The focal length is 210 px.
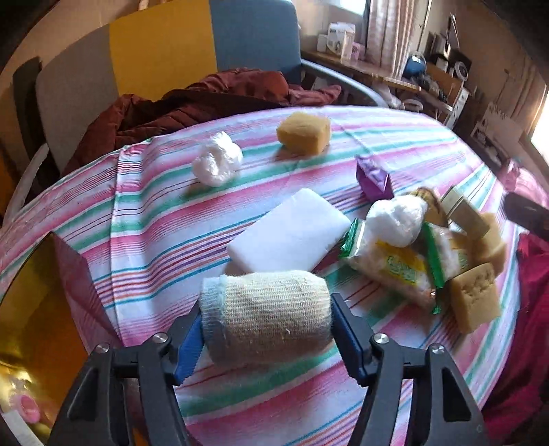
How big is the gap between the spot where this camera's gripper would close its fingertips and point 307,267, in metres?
0.04

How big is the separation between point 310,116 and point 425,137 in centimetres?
34.1

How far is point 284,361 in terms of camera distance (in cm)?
9.9

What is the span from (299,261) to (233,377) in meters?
0.10

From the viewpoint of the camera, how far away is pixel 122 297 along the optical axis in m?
0.14

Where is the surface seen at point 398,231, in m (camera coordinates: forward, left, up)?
(0.131, -0.092, 0.006)

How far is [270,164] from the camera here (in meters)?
0.24

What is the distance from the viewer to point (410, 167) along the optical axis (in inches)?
10.56

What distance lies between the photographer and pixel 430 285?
0.14 meters

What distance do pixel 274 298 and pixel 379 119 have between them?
44.9 centimetres

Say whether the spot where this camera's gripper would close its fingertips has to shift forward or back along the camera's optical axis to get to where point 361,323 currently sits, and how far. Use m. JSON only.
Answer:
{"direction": "back", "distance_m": 0.048}

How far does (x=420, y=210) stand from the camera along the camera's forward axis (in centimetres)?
14.6

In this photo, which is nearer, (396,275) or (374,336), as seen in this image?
(374,336)

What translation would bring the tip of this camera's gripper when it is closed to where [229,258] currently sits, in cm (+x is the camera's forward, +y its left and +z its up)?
(3.8, 3.2, 2.0)

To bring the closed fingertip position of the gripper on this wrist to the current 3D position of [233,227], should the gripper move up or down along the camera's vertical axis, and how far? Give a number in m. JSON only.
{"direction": "up", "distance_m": 0.046}

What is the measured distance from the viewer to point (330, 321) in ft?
0.32

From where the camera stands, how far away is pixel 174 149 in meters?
0.25

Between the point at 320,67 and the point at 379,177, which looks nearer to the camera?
the point at 379,177

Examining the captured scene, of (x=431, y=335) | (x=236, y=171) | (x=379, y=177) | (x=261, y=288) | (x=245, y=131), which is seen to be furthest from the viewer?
(x=245, y=131)

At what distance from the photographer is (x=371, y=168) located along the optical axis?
190 mm

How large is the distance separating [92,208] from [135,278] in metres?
0.13

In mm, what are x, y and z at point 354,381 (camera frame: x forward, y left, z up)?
(118, -61, -102)

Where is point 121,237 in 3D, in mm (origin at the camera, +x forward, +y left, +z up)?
(174, 148, 2)

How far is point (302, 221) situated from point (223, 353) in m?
0.12

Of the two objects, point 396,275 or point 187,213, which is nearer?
point 396,275

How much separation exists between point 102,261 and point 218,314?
0.15 m

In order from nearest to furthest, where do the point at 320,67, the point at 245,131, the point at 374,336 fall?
the point at 374,336
the point at 245,131
the point at 320,67
